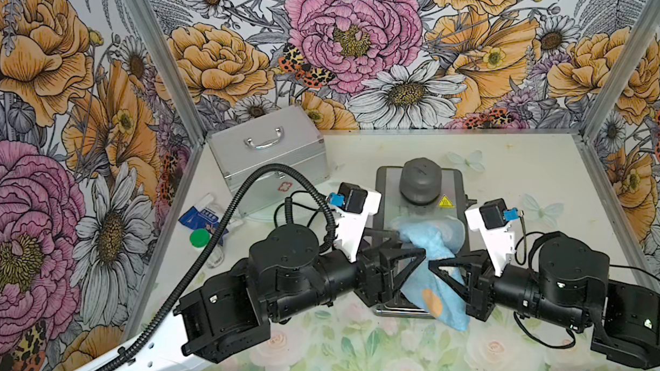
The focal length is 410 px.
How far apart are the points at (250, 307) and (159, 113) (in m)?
0.786
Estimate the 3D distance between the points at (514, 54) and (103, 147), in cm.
98.7
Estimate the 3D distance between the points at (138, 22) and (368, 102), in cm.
60.0
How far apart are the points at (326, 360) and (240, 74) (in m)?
0.757
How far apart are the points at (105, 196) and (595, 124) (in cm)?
129.3
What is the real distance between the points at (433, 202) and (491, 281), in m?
0.255
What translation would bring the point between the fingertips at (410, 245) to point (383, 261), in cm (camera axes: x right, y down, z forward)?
-3.9, 0.4, -8.3
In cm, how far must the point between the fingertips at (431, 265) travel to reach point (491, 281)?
10.9
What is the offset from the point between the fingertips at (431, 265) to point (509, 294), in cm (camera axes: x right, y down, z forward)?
8.7, 1.7, -8.5
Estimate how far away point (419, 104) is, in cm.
120.1
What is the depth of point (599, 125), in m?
1.228
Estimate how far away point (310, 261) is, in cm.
42.1
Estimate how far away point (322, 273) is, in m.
0.496
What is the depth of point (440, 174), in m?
0.739
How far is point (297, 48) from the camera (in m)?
1.058
